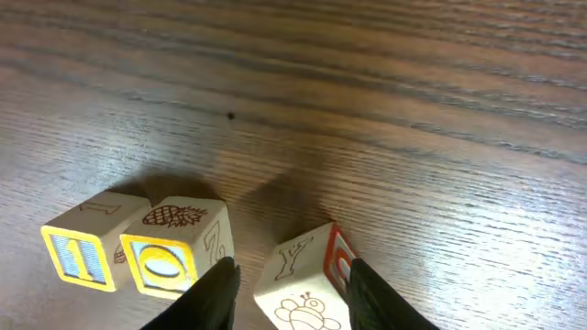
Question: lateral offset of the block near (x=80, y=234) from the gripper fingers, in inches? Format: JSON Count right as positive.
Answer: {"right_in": -3.4}

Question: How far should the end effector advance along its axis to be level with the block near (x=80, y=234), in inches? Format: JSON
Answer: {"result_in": 1.0}

